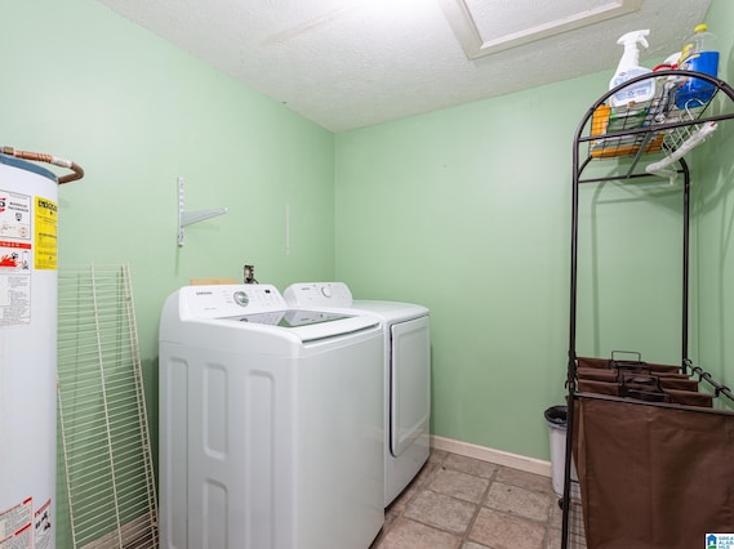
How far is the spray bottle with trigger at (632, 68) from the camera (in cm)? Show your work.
Endpoints: (627, 32), (634, 103)
Actual span ≈ 26.6 cm
Span in the image = √((634 − 627)² + (103 − 32)²) = 71 px
Focal length ≈ 370 px
Distance = focal length × actual span / span in the image = 370 × 26.6 / 71 = 138.6 cm
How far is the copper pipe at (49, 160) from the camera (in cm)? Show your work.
Endpoints: (1, 152), (83, 177)
Actual span ≈ 27.1 cm
Span in the image = √((83 − 1)² + (177 − 152)²) = 86 px
Distance = focal length × actual span / span in the image = 370 × 27.1 / 86 = 116.6 cm
